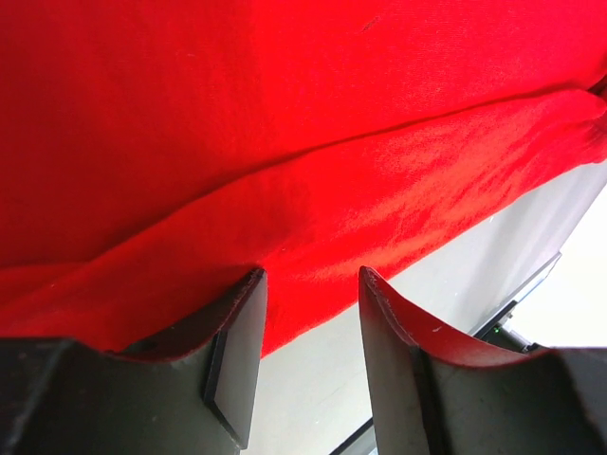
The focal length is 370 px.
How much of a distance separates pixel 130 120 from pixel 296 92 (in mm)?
48

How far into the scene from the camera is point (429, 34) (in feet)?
0.444

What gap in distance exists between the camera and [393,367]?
0.084 m

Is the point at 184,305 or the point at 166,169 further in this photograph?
the point at 184,305

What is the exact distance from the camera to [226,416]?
84 mm

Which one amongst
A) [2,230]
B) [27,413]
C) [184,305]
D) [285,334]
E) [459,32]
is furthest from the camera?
[285,334]

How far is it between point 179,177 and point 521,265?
0.618 meters

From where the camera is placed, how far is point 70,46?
0.069m

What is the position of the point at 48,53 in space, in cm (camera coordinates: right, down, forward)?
(-4.8, -3.2, 6.8)

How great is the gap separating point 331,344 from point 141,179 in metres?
0.186

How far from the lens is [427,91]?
0.507 ft

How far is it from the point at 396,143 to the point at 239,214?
0.253ft

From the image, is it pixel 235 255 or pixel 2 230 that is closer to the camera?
pixel 2 230

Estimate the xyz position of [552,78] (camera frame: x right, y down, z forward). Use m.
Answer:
(0.150, -0.092, 0.225)

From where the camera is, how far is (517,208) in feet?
1.206

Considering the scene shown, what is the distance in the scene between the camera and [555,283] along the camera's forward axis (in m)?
0.885

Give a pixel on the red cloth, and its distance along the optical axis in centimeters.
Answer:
(285, 114), 11.2 centimeters

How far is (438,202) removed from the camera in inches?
8.57
